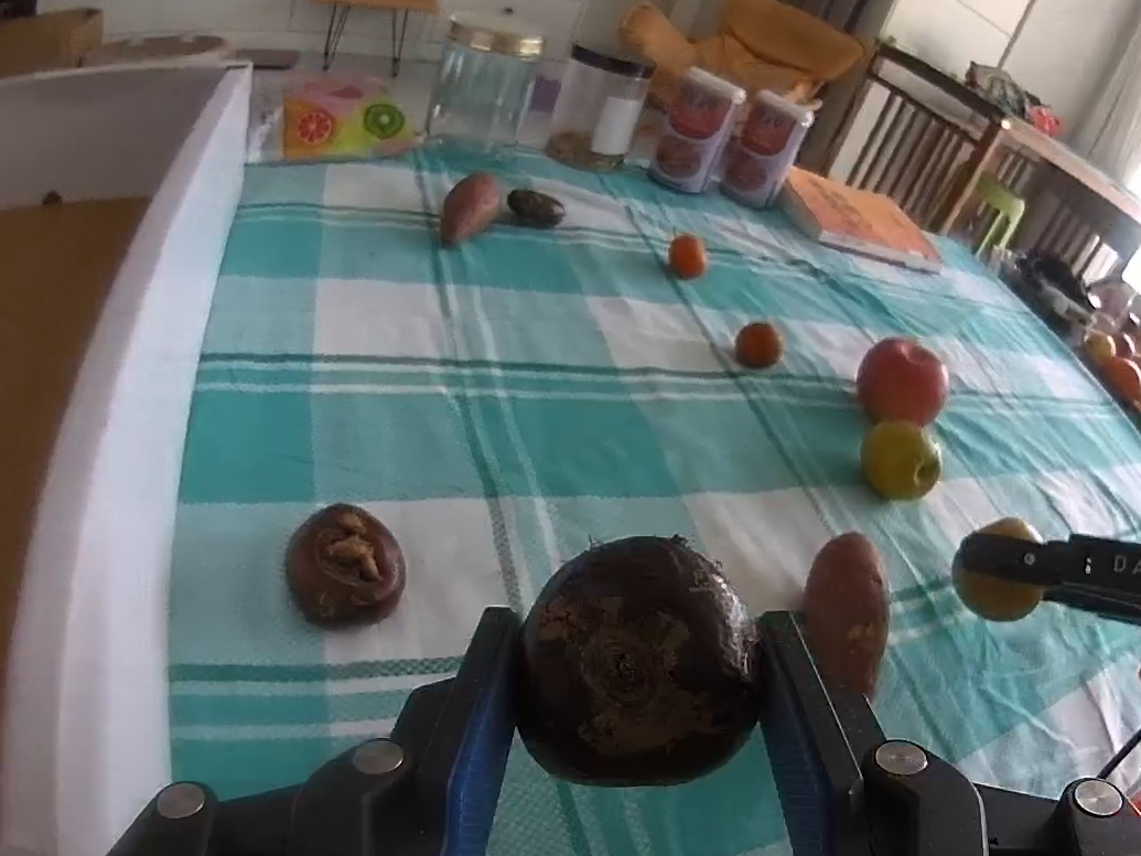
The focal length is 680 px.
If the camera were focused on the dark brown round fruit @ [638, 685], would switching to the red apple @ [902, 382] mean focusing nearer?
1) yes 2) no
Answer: 2) no
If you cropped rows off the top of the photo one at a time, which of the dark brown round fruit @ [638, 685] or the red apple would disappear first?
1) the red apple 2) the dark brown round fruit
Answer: 1) the red apple
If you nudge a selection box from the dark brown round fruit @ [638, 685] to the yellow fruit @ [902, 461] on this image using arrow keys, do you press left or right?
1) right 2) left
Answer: 1) right
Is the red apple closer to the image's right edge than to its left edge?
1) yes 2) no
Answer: 1) yes
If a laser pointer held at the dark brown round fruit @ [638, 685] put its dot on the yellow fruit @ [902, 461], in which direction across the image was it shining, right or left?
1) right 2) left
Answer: 1) right
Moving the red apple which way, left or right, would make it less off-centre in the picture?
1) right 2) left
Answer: 2) left
